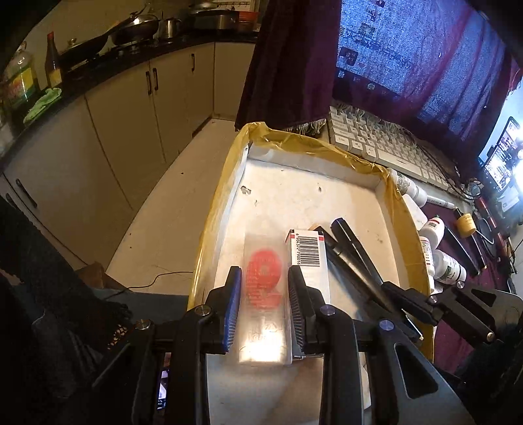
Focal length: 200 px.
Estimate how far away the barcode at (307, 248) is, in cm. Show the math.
True size ≈ 2.2 cm
Endpoints: (307, 236), (308, 266)
Size in pixels = √((308 - 307)² + (266 - 236)²) = 30 px
Depth = focal length · true size / size in pixels = 200 · 2.2 / 30 = 14.7 cm
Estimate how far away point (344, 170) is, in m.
0.217
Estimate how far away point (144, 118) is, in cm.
75.8
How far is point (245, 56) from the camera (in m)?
1.081
